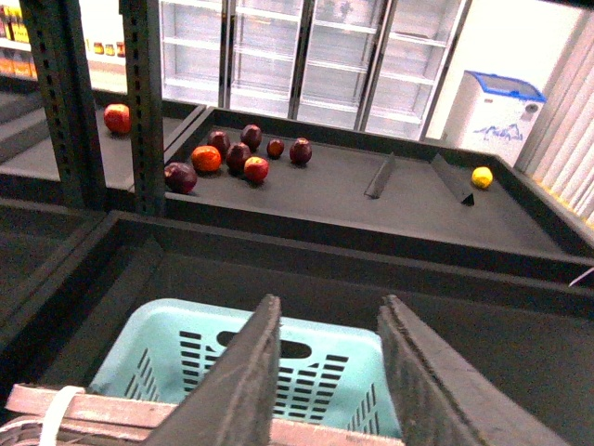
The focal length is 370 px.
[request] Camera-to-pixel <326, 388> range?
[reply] 45 cm
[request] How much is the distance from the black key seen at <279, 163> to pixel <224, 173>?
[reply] I can't spot any black key.
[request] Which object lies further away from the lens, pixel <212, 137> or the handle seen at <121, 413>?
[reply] pixel <212, 137>
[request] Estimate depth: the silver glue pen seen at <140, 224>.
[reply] I'd need a view that shows the silver glue pen, and this one doesn't.
